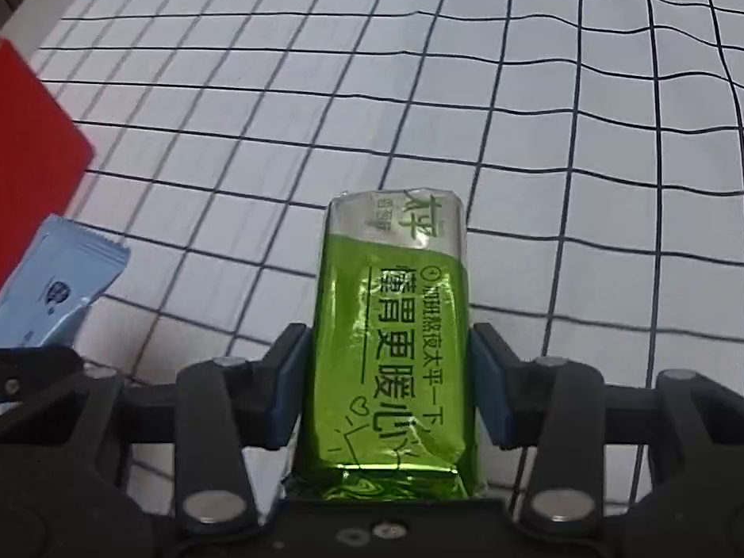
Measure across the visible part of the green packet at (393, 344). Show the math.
True size ≈ 3.4 cm
Edge pixels: (313, 344), (465, 344)
Apparent size = 465 - 313 = 152 px
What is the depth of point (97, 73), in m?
0.415
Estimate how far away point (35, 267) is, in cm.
20.7
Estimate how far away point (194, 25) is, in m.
0.422
